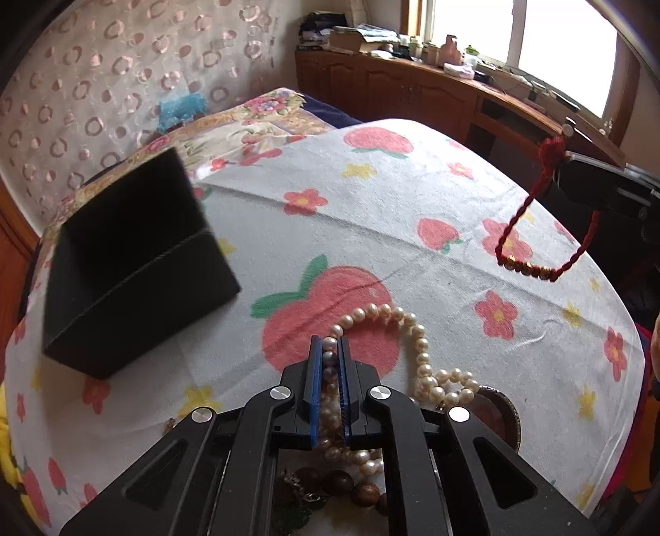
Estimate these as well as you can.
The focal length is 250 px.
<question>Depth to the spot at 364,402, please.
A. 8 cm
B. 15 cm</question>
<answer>A</answer>
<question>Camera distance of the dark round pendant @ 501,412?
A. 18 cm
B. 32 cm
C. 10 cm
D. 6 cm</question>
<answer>C</answer>
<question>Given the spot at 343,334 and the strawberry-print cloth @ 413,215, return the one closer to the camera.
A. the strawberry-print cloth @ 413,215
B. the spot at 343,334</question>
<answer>B</answer>
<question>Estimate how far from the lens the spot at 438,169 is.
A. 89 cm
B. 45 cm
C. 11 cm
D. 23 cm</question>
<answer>D</answer>
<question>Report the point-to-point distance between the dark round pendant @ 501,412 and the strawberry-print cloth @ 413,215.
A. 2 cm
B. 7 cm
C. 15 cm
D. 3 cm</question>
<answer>C</answer>
